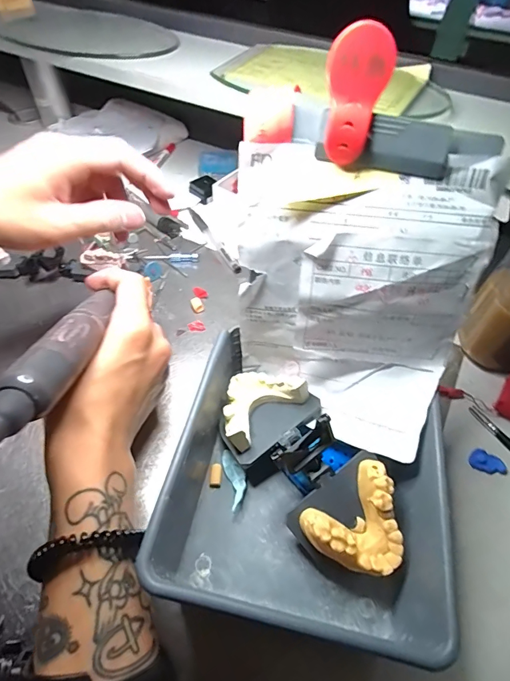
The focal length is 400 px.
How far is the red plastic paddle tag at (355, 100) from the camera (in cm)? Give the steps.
Edges: (381, 22), (329, 159)
Real span ~ 7.5 cm
Span in pixels = sqrt((381 - 329)**2 + (159 - 22)**2) = 147 px
Depth = focal length * real span / span in pixels = 400 * 7.5 / 147 = 20.4 cm
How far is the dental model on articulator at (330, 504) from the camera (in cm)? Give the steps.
Edges: (230, 383), (393, 587)
Real span ~ 17.7 cm
Span in pixels = sqrt((393 - 230)**2 + (587 - 383)**2) = 261 px
Depth = focal length * real span / span in pixels = 400 * 17.7 / 261 = 27.1 cm
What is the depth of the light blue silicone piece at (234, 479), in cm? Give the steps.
Edges: (226, 449), (238, 508)
Real span ~ 4.3 cm
Span in pixels = sqrt((238 - 226)**2 + (508 - 449)**2) = 60 px
Depth = focal length * real span / span in pixels = 400 * 4.3 / 60 = 28.7 cm
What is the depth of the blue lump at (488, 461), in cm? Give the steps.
Edges: (469, 456), (507, 472)
Real span ~ 3.2 cm
Span in pixels = sqrt((507 - 469)**2 + (472 - 456)**2) = 41 px
Depth = focal length * real span / span in pixels = 400 * 3.2 / 41 = 31.2 cm
